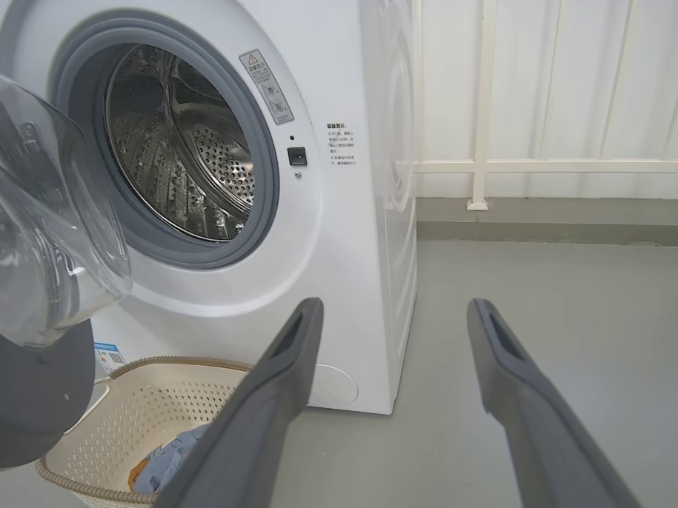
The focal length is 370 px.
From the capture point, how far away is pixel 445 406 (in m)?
0.62

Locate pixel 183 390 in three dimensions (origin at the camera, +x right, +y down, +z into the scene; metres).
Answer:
(-0.264, 0.234, 0.658)

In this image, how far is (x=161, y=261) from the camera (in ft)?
1.95

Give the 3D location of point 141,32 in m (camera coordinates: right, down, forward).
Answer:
(-0.223, -0.250, 0.427)

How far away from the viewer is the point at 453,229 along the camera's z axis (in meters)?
1.15

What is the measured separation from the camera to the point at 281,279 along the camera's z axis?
538 millimetres

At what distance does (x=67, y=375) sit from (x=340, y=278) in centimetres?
29.6

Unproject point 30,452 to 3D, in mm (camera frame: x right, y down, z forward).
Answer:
(-239, 154, 301)

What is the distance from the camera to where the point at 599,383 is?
607 mm

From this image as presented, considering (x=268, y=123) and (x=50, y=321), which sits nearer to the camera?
(x=50, y=321)

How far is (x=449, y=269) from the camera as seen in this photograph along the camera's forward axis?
103.4 centimetres

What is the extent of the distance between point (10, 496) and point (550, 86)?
1.48 meters

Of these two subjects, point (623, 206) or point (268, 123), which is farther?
point (623, 206)

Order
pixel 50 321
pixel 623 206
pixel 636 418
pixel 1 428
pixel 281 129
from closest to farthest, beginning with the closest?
pixel 1 428 < pixel 50 321 < pixel 281 129 < pixel 636 418 < pixel 623 206

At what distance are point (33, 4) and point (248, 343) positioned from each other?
1.676 ft

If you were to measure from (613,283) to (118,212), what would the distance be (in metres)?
1.08

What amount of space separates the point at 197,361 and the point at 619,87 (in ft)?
4.17

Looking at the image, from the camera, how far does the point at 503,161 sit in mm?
1117

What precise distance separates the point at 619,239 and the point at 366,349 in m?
0.94

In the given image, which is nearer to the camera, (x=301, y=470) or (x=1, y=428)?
(x=1, y=428)

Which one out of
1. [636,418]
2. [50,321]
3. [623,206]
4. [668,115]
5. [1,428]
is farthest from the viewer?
[623,206]

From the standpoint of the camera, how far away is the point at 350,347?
1.790ft

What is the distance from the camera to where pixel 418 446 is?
56.8 centimetres
